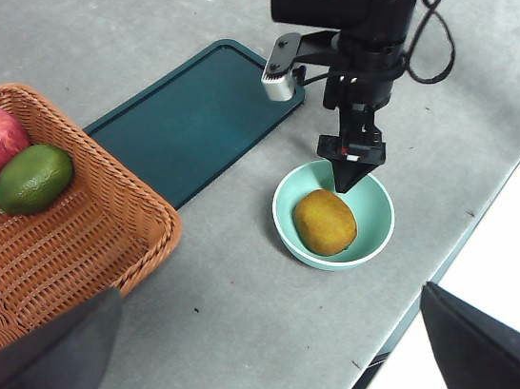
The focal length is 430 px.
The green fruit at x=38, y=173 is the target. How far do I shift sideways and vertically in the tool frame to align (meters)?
left 0.233 m and down 0.062 m
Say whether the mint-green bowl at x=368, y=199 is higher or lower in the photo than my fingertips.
higher
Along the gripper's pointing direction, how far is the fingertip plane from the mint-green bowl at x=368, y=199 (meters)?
0.331 m
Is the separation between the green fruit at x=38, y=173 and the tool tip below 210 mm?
no
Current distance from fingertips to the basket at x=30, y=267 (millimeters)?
393 mm
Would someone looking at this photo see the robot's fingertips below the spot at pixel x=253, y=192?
yes
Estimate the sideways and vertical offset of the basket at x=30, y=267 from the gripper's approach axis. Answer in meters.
left 0.241 m and down 0.149 m
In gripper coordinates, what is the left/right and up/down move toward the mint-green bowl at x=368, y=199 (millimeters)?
right 102 mm and down 100 mm
